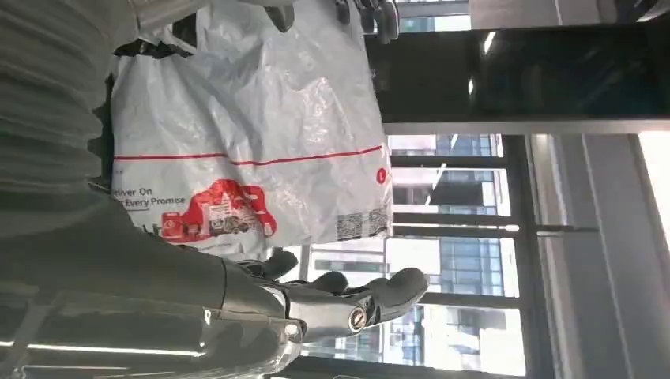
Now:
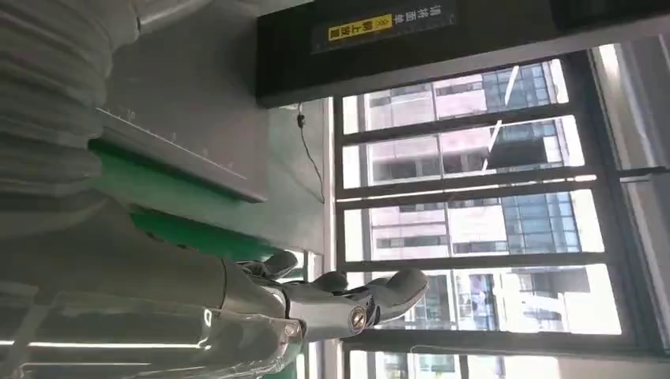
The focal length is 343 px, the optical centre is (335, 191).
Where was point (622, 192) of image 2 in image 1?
[537, 244]
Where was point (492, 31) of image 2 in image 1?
[418, 105]
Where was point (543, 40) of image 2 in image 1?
[460, 123]
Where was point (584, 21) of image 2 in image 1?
[494, 113]
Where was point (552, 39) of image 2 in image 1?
[467, 123]
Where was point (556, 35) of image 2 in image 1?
[470, 120]
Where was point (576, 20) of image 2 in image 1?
[488, 110]
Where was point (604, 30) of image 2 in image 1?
[509, 124]
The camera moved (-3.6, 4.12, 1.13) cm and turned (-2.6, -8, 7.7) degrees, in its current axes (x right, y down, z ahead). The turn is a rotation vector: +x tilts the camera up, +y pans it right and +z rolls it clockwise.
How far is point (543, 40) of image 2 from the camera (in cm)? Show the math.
Same point in image 1: (460, 123)
Lens distortion: small
Corrected for the turn = (460, 123) rotated by (2.6, 8, -7.7) degrees = (507, 81)
Shift in y = 81 − 40 = 41 px
Pixels from centre = 81 − 191 = -110 px
Depth = (focal length × move down − pixels from centre × move ahead) ÷ shift = (343 × 4.12 − (-110) × 1.13) ÷ 41 = (1413.16 − (-124.3)) ÷ 41 = 1537.46 ÷ 41 = 37.5 cm
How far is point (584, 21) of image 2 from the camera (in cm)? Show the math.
Same point in image 1: (494, 113)
Lens distortion: small
Corrected for the turn = (494, 113) rotated by (2.6, 8, -7.7) degrees = (545, 64)
Shift in y = 64 − 21 = 43 px
Pixels from centre = 64 − 191 = -127 px
Depth = (focal length × move down − pixels from centre × move ahead) ÷ shift = (343 × 4.12 − (-127) × 1.13) ÷ 43 = (1413.16 − (-143.51)) ÷ 43 = 1556.67 ÷ 43 = 36.2 cm
